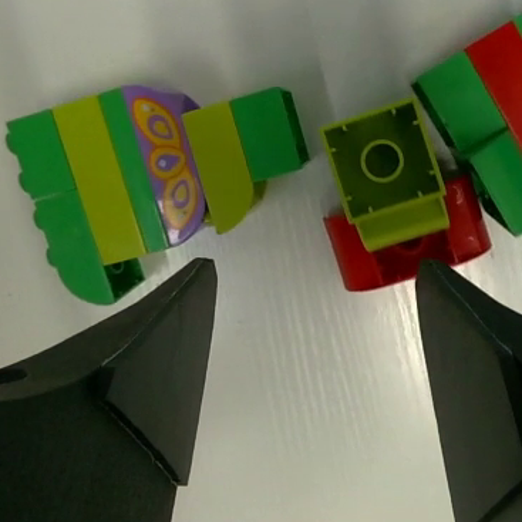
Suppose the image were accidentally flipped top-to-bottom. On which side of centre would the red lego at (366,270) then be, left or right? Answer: Right.
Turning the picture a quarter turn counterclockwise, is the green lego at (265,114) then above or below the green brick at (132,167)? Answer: Above.
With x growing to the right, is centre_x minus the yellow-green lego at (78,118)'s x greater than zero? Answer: Yes.
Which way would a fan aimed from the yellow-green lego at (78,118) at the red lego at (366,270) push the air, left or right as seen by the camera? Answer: Right.
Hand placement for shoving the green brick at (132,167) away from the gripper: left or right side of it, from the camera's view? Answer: Right.
